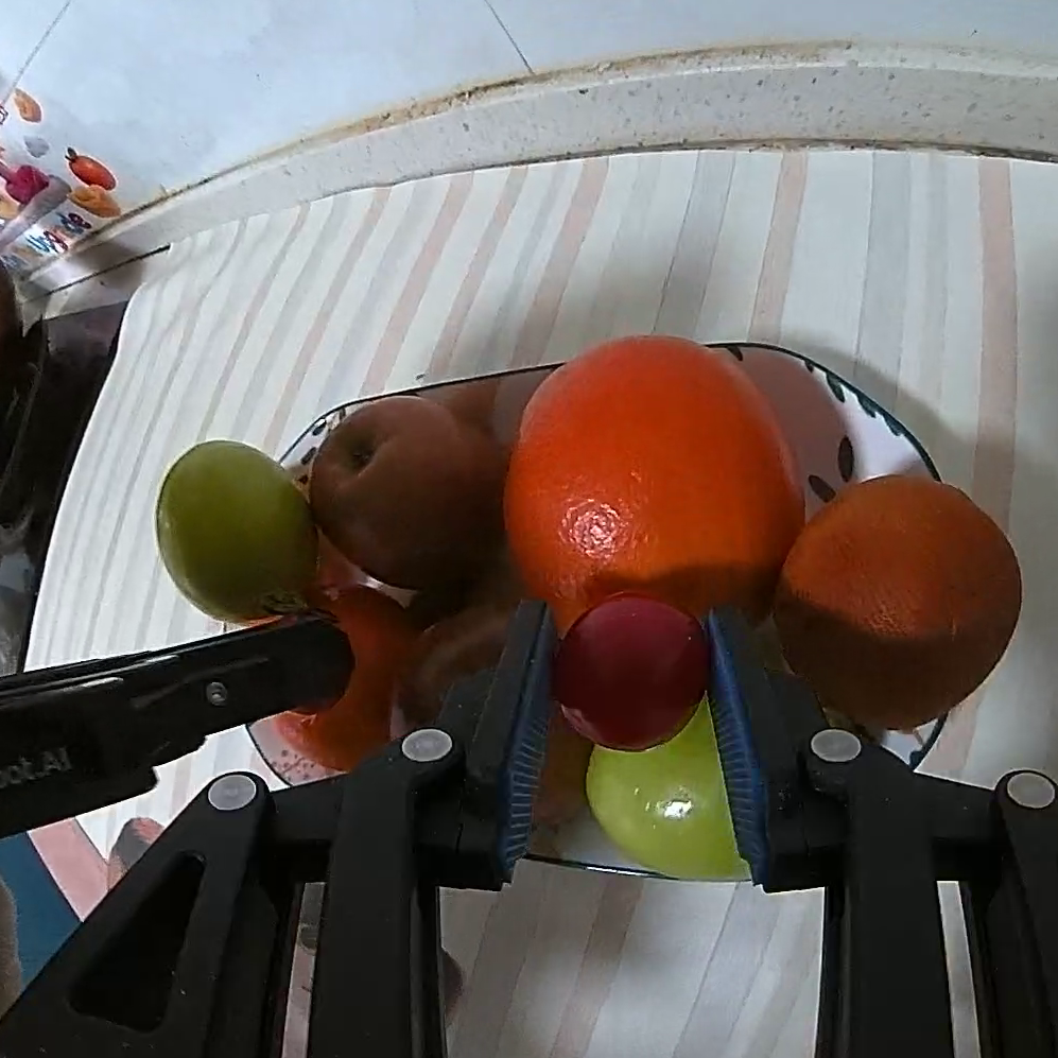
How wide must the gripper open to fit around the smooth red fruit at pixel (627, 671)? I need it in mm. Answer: 27 millimetres.
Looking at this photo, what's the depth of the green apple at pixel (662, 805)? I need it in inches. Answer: 5 inches.
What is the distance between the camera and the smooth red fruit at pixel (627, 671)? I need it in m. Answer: 0.11 metres.
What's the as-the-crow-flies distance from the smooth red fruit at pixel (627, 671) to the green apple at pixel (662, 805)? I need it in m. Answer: 0.04 metres.
